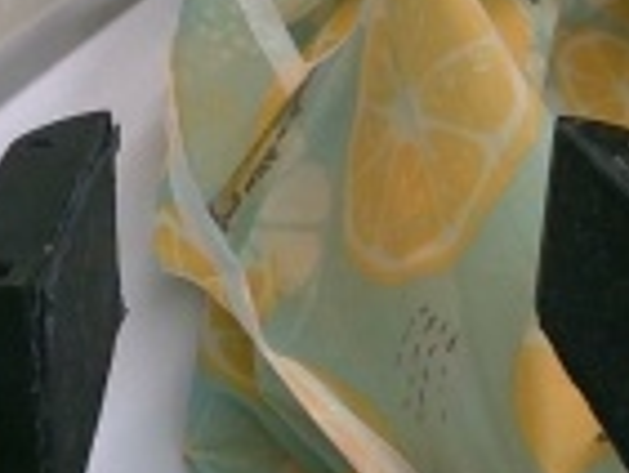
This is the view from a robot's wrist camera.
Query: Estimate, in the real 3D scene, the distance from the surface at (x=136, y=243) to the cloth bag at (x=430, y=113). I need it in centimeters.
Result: Approx. 8.3 centimeters
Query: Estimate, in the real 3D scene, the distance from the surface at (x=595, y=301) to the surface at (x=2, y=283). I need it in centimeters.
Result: Approx. 5.5 centimeters
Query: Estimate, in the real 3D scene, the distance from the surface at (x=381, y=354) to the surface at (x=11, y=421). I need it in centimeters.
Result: Approx. 8.2 centimeters
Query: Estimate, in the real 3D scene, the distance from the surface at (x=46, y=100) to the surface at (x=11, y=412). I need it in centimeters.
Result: Approx. 14.6 centimeters
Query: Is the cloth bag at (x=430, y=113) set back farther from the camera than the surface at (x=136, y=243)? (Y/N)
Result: N
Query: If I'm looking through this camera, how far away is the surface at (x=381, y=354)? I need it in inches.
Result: Approx. 5.9 inches
